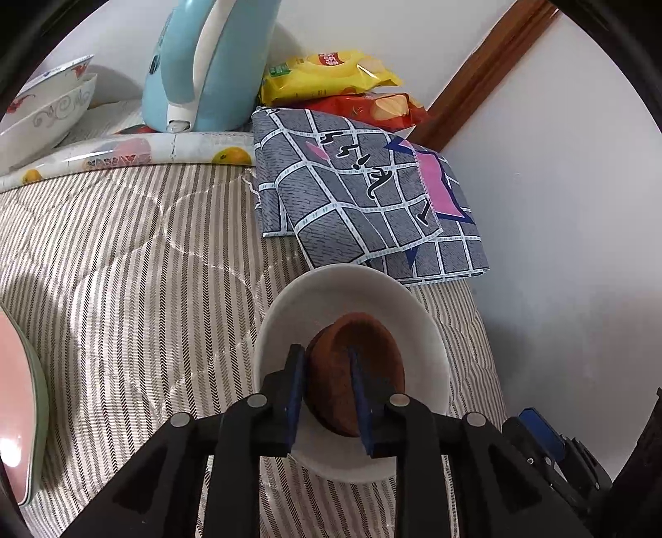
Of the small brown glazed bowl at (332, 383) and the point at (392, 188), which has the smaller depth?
The small brown glazed bowl at (332, 383).
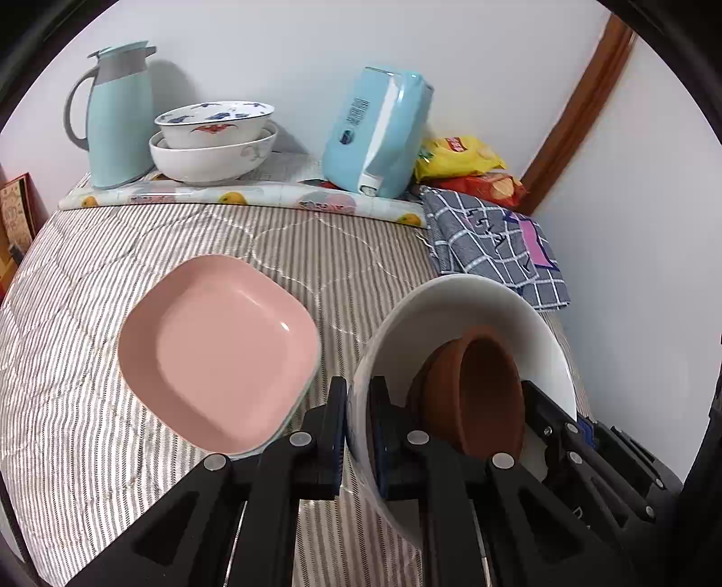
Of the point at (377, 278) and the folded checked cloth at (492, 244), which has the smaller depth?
The point at (377, 278).
